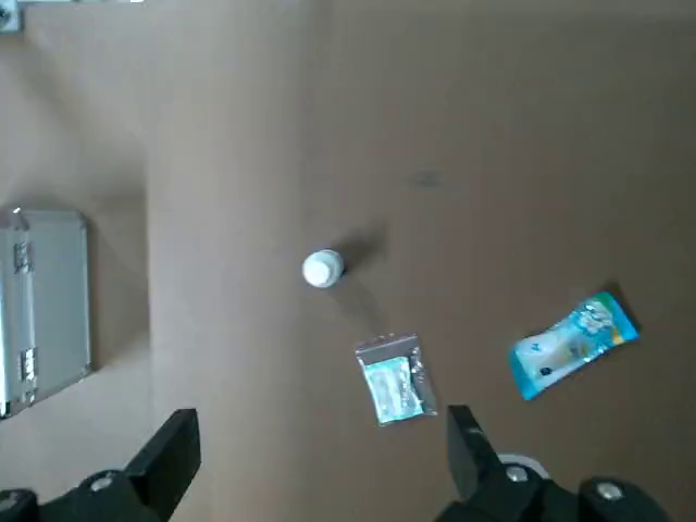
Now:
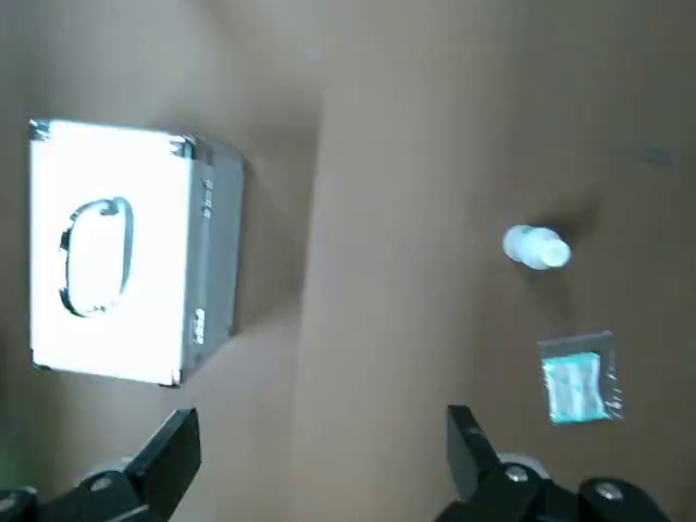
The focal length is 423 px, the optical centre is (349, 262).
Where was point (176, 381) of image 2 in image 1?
[4, 412]
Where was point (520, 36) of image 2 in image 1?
[296, 92]
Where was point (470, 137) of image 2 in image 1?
[268, 180]
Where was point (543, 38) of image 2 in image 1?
[315, 92]
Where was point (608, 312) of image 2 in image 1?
[410, 318]
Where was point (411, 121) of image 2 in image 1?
[218, 172]
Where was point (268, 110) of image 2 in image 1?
[102, 175]
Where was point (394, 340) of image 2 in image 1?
[231, 361]
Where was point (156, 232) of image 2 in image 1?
out of view
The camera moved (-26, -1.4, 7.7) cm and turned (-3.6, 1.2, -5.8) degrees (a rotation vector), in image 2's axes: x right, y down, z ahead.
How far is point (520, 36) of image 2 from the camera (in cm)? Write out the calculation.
In image 1: (296, 92)
Lens distortion: small
With the camera's turn undone = (296, 92) rotated by (3.6, -1.2, 5.8) degrees = (305, 55)
Disparity in x = 305 - 520 = -215 px
Pixels from centre = 305 - 349 = -44 px
Depth = (focal length × move right - pixels from centre × move ahead) / disparity = (423 × (-26) - (-44) × 7.7) / (-215) = (-10998 - (-338.8)) / (-215) = -10659.2 / (-215) = 49.6 cm
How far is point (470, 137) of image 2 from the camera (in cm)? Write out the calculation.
In image 1: (268, 180)
Lens distortion: small
With the camera's turn undone = (268, 180) rotated by (3.6, -1.2, 5.8) degrees = (268, 143)
Disparity in x = 268 - 470 = -202 px
Pixels from centre = 268 - 349 = -81 px
Depth = (focal length × move right - pixels from centre × move ahead) / disparity = (423 × (-26) - (-81) × 7.7) / (-202) = (-10998 - (-623.7)) / (-202) = -10374.3 / (-202) = 51.4 cm
